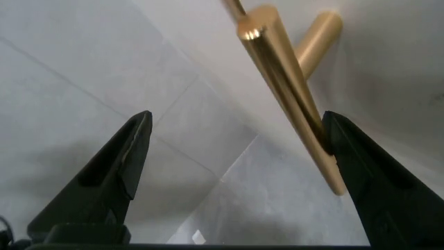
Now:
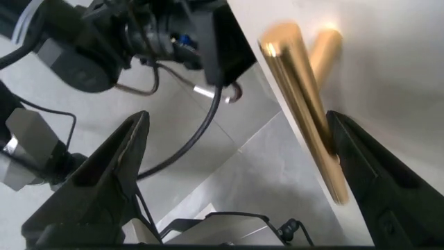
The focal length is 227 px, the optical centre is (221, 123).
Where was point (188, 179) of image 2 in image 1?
[171, 218]
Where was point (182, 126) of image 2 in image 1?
[155, 169]
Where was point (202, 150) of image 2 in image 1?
[181, 188]
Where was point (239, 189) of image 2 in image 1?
[225, 222]
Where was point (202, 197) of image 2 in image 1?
[187, 236]
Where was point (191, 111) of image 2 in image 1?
[162, 154]
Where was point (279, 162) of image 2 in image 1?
[262, 190]
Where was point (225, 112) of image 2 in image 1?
[199, 147]
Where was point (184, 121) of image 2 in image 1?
[155, 165]
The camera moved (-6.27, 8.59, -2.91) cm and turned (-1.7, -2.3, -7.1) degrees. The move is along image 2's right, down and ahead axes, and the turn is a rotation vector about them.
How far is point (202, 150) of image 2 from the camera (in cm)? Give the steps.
Match in image 1: (181, 188)
Lens distortion: small
Without the rotation = (181, 188) rotated by (1.7, 2.3, 7.1) degrees = (183, 176)
Shift in y = 176 - 150 = 26 px
Pixels from centre = 176 - 123 = 53 px
Depth = (focal length * move down - pixels from centre * move ahead) / shift = (227 * 8.59 - 53 * (-2.91)) / 26 = (1949.93 - (-154.23)) / 26 = 2104.16 / 26 = 80.9 cm
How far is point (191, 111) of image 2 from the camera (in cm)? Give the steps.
Match in image 1: (162, 154)
Lens distortion: small
Without the rotation = (162, 154) rotated by (1.7, 2.3, 7.1) degrees = (169, 140)
Shift in y = 140 - 111 = 29 px
Pixels from centre = 140 - 123 = 17 px
Depth = (focal length * move down - pixels from centre * move ahead) / shift = (227 * 8.59 - 17 * (-2.91)) / 29 = (1949.93 - (-49.47)) / 29 = 1999.4 / 29 = 68.9 cm
